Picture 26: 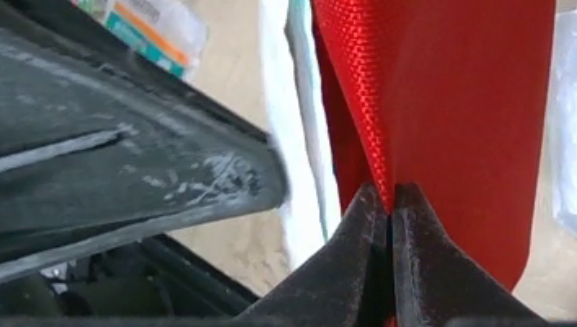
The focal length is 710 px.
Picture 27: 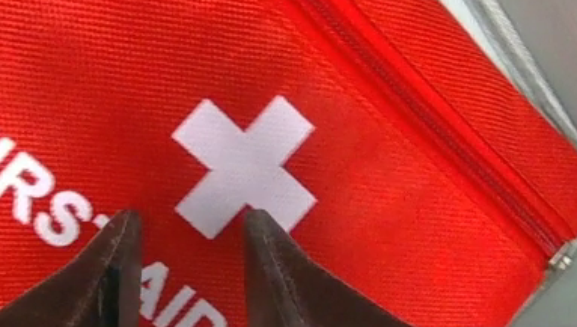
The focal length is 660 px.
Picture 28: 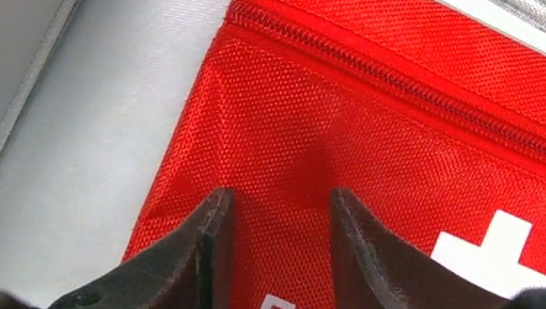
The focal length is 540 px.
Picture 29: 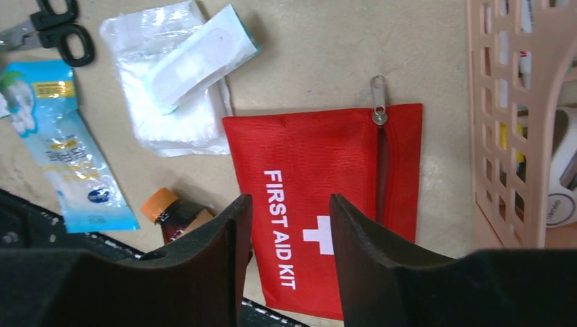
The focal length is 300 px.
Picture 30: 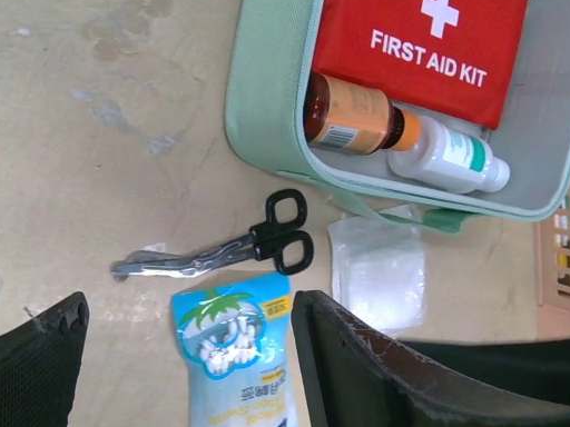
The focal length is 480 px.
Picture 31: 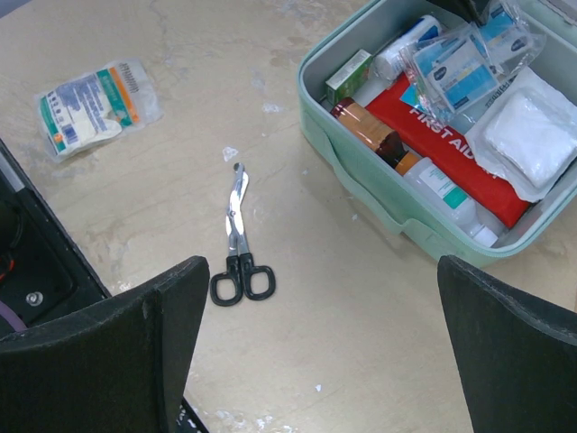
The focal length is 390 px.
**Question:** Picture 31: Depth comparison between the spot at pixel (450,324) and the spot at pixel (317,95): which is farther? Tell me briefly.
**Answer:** Farther: the spot at pixel (317,95)

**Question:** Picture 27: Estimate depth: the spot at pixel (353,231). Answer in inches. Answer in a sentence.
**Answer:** I'd say 6.5 inches.

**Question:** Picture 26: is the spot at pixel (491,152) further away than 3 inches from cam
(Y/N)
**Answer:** Y

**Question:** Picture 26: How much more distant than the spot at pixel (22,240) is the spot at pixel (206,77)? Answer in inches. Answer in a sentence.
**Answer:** The spot at pixel (206,77) sits 12.0 inches further back.

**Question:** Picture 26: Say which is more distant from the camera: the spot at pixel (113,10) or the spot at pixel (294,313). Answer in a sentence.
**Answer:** The spot at pixel (113,10) is farther.

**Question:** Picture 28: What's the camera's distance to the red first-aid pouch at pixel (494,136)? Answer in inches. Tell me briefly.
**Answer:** 5.9 inches or so.

